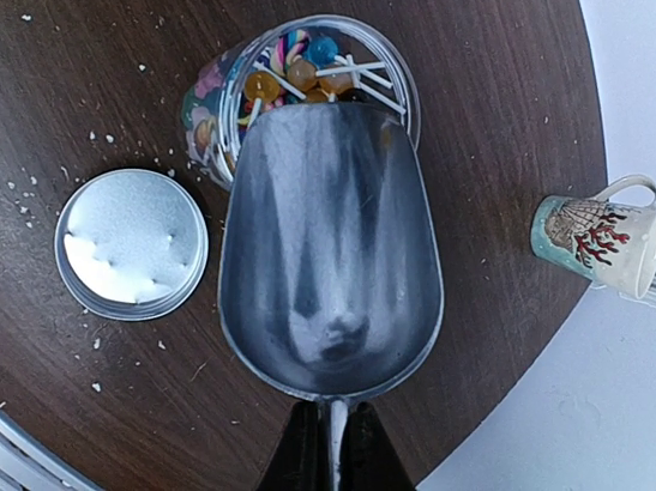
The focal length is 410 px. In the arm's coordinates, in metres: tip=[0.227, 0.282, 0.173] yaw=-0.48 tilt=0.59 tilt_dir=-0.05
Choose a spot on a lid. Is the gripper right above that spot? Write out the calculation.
Lid: pixel (131, 234)
Spot straight below the gripper: (190, 254)
Gap right in the picture ≈ -0.033 m
Gap up in the picture ≈ 0.016 m
Picture right, in the arm's axes = (cos(yaw), sin(yaw)) = (cos(-0.48), sin(-0.48)) = (0.887, -0.462)
Picture up, in the arm's axes = (-sin(yaw), cos(yaw)) = (0.462, 0.887)
Move = gap right * picture right + gap up * picture up = -0.033 * (0.887, -0.462) + 0.016 * (0.462, 0.887) = (-0.022, 0.029) m
Goal = tip + move = (0.227, 0.282) + (-0.022, 0.029) = (0.205, 0.311) m
Length of the move = sqrt((-0.022)^2 + 0.029^2) = 0.036 m
Lined up (within 0.02 m)? 0.036 >= 0.02, so no
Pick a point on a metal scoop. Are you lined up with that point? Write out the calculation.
Metal scoop: pixel (333, 292)
Spot straight below the gripper: (190, 254)
Gap right in the picture ≈ 0.004 m
Gap up in the picture ≈ 0.033 m, ignoring height (the point only appears below the landing spot because of the viewpoint)
Picture right, in the arm's axes = (cos(yaw), sin(yaw)) = (cos(-0.48), sin(-0.48)) = (0.887, -0.462)
Picture up, in the arm's axes = (-sin(yaw), cos(yaw)) = (0.462, 0.887)
Move = gap right * picture right + gap up * picture up = 0.004 * (0.887, -0.462) + 0.033 * (0.462, 0.887) = (0.019, 0.027) m
Goal = tip + move = (0.227, 0.282) + (0.019, 0.027) = (0.246, 0.309) m
Length of the move = sqrt(0.019^2 + 0.027^2) = 0.033 m
Lined up (within 0.02 m)? 0.033 >= 0.02, so no
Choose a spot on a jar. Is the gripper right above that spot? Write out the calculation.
Jar: pixel (338, 44)
Spot straight below the gripper: (190, 254)
Gap right in the picture ≈ 0.054 m
Gap up in the picture ≈ 0.107 m
Picture right, in the arm's axes = (cos(yaw), sin(yaw)) = (cos(-0.48), sin(-0.48)) = (0.887, -0.462)
Picture up, in the arm's axes = (-sin(yaw), cos(yaw)) = (0.462, 0.887)
Move = gap right * picture right + gap up * picture up = 0.054 * (0.887, -0.462) + 0.107 * (0.462, 0.887) = (0.097, 0.070) m
Goal = tip + move = (0.227, 0.282) + (0.097, 0.070) = (0.324, 0.352) m
Length of the move = sqrt(0.097^2 + 0.070^2) = 0.120 m
Lined up (within 0.02 m)? 0.120 >= 0.02, so no
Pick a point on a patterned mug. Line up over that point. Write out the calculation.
Patterned mug: pixel (605, 240)
Spot straight below the gripper: (190, 254)
Gap right in the picture ≈ 0.353 m
Gap up in the picture ≈ -0.033 m, ignoring height (the point only appears above the landing spot because of the viewpoint)
Picture right, in the arm's axes = (cos(yaw), sin(yaw)) = (cos(-0.48), sin(-0.48)) = (0.887, -0.462)
Picture up, in the arm's axes = (-sin(yaw), cos(yaw)) = (0.462, 0.887)
Move = gap right * picture right + gap up * picture up = 0.353 * (0.887, -0.462) + (-0.033) * (0.462, 0.887) = (0.298, -0.192) m
Goal = tip + move = (0.227, 0.282) + (0.298, -0.192) = (0.525, 0.090) m
Length of the move = sqrt(0.298^2 + (-0.192)^2) = 0.354 m
Lined up already (within 0.02 m)? 0.354 >= 0.02, so no
